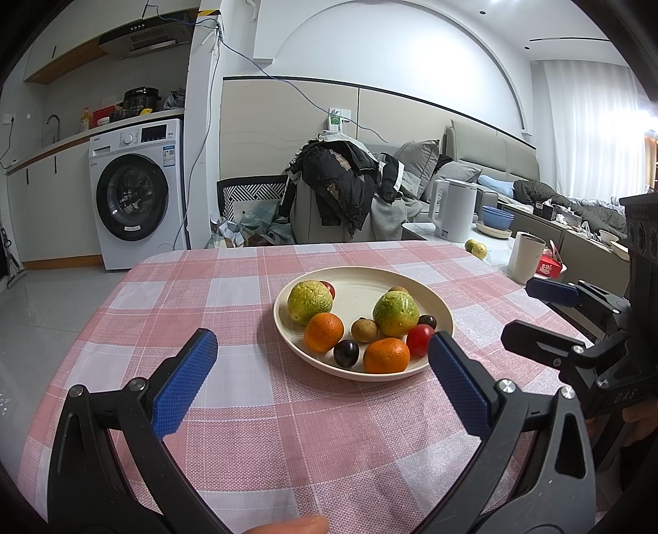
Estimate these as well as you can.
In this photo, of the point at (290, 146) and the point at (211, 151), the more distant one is the point at (290, 146).
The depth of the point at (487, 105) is 7ft.
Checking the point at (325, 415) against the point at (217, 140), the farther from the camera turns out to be the point at (217, 140).
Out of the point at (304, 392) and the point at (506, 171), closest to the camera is the point at (304, 392).
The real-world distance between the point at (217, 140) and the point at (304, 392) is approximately 6ft.
